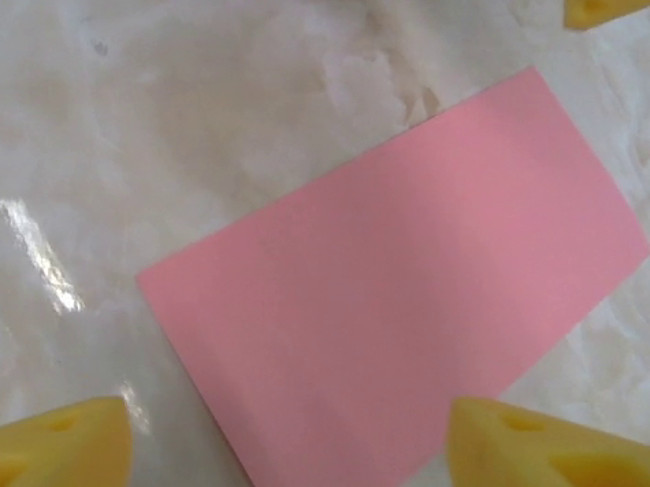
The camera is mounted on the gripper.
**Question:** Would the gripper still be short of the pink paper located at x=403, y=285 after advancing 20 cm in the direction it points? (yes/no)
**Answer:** No

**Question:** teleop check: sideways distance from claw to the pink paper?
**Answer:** Right: 4.0 cm

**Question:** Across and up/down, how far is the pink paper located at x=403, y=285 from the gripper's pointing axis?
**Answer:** Right: 4.0 cm, down: 2.8 cm

